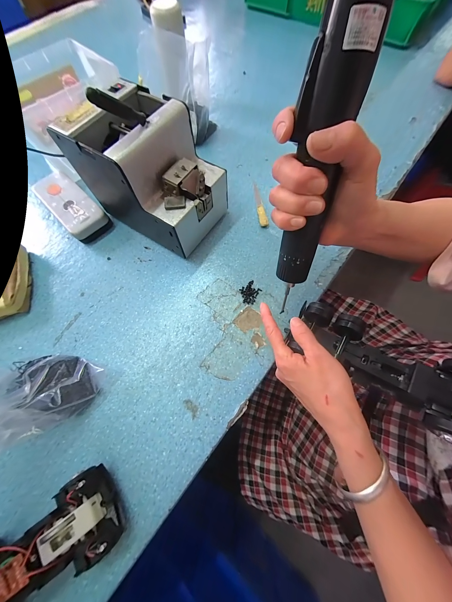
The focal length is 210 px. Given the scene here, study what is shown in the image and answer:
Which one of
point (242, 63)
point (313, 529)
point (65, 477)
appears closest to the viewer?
point (65, 477)

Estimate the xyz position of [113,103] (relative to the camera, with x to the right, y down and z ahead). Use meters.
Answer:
(-0.113, -0.199, 0.211)

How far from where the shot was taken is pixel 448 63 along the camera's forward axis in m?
0.47

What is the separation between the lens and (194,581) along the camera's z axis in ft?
1.27

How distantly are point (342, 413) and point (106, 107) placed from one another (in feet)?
1.23

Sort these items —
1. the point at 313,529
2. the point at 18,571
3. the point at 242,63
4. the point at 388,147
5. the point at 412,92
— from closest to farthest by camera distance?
1. the point at 18,571
2. the point at 313,529
3. the point at 388,147
4. the point at 412,92
5. the point at 242,63

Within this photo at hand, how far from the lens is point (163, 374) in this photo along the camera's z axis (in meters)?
0.28

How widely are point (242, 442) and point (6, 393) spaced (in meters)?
0.39

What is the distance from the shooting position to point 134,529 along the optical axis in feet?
0.74

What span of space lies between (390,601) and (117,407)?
0.31 metres

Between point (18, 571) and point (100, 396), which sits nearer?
point (18, 571)

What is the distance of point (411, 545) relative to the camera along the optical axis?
169mm

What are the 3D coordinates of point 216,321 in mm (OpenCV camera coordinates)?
(-14, 30, 309)

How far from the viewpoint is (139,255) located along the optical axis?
35.5 centimetres

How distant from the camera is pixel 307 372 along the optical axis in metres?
0.22

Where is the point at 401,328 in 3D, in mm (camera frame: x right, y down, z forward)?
(333, 52, 399)

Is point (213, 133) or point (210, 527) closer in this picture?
point (213, 133)

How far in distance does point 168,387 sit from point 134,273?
18.6 centimetres

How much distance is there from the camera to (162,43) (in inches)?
13.06

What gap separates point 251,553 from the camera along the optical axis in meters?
0.57

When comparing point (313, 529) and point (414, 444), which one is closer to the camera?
point (414, 444)

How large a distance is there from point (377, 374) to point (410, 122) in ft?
1.84

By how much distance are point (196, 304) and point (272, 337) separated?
0.412ft
